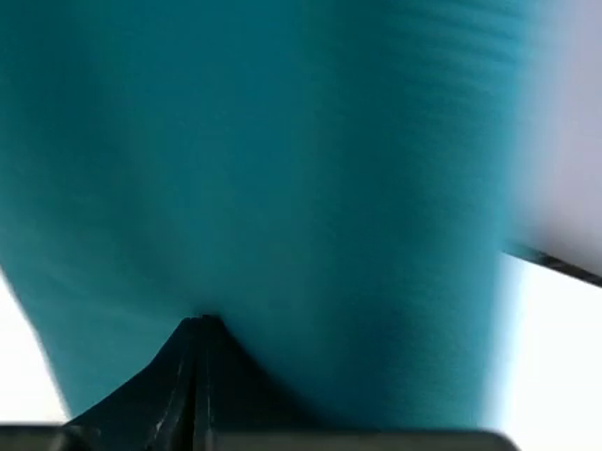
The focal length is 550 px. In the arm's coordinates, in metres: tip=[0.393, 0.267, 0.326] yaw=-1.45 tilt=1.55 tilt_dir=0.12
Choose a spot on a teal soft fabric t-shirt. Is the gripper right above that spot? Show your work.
Teal soft fabric t-shirt: pixel (244, 124)
Going straight down, the gripper lands at: (200, 333)
Error right in the picture ~ 0.008 m
Error up in the picture ~ 0.008 m
Picture right, in the arm's axes = (cos(yaw), sin(yaw)) = (cos(-1.45), sin(-1.45)) = (0.121, -0.993)
Picture up, in the arm's axes = (-sin(yaw), cos(yaw)) = (0.993, 0.121)
Move = error right * picture right + error up * picture up = 0.008 * (0.121, -0.993) + 0.008 * (0.993, 0.121) = (0.009, -0.007) m
Goal = tip + move = (0.393, 0.267) + (0.009, -0.007) = (0.402, 0.260) m
Distance to move = sqrt(0.009**2 + (-0.007)**2) = 0.011 m
Lined up (within 0.02 m)? 0.011 < 0.02, so yes
